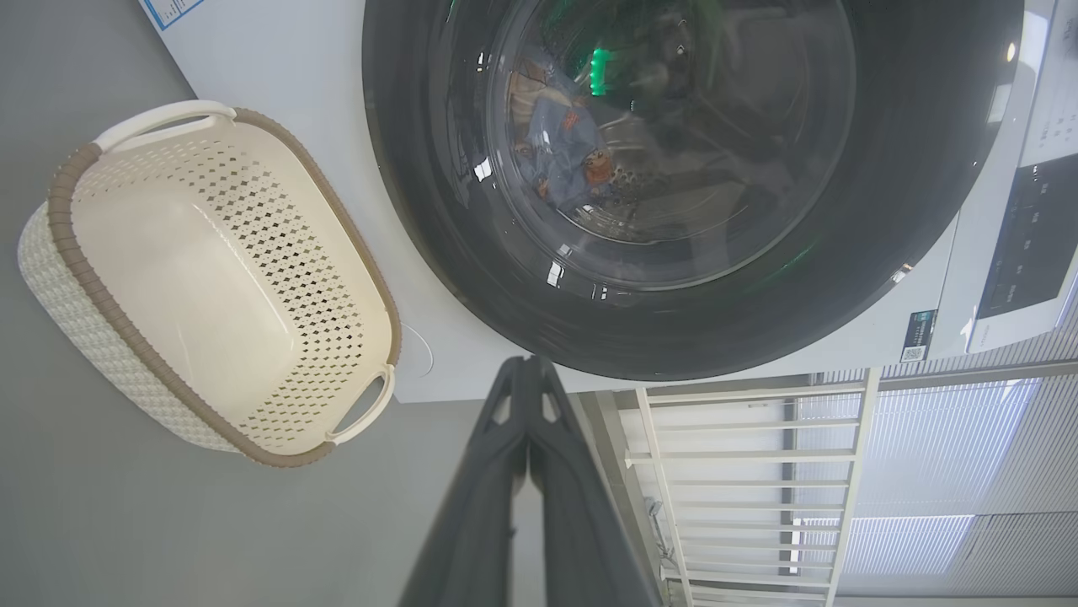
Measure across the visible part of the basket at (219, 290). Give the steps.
Actual span ≈ 23.8 cm
Opposite edges: (106, 377), (338, 200)
Apparent span = √((338 - 106)² + (377 - 200)²) = 292 px
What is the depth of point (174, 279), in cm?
38.9
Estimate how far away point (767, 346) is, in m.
0.38
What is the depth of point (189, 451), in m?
0.37
